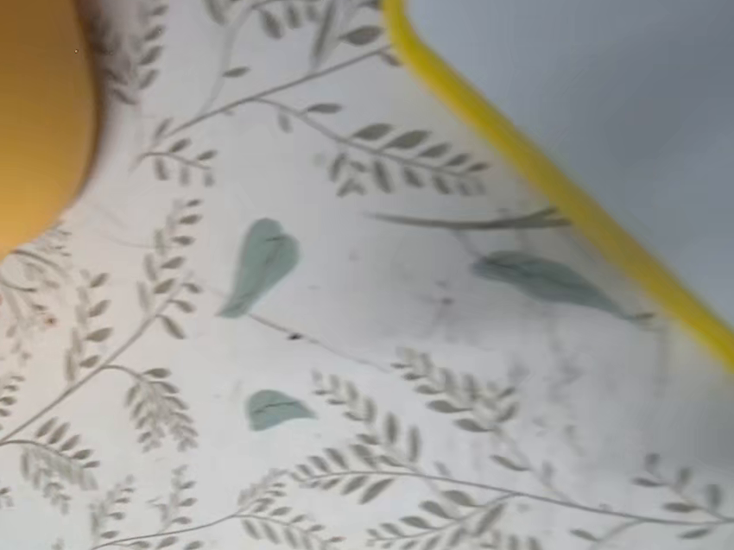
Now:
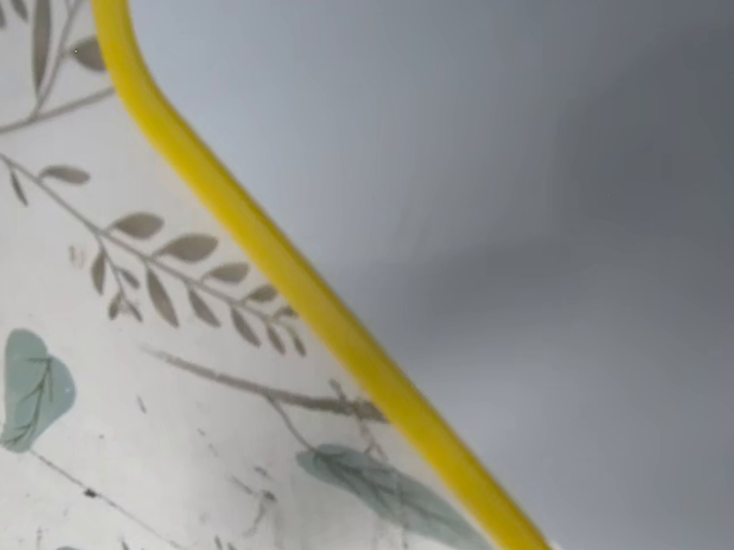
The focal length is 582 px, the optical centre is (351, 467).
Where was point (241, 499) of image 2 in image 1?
[423, 309]
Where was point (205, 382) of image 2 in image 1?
[407, 228]
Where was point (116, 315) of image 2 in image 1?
[344, 194]
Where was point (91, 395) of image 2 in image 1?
[311, 257]
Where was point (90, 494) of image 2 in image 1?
[294, 337]
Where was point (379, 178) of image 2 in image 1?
[540, 79]
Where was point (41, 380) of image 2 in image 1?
[270, 254]
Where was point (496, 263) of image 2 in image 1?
[611, 115]
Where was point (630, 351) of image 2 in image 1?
[693, 150]
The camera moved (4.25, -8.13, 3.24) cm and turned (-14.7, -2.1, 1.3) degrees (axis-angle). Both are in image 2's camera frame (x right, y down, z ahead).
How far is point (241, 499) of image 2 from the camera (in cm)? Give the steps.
Match in image 1: (423, 309)
Lens distortion: small, but non-square pixels can throw off triangulation
Depth ≈ 10.3 cm
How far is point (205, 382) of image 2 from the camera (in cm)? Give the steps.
Match in image 1: (407, 228)
Lens distortion: small, but non-square pixels can throw off triangulation
Depth ≈ 9.8 cm
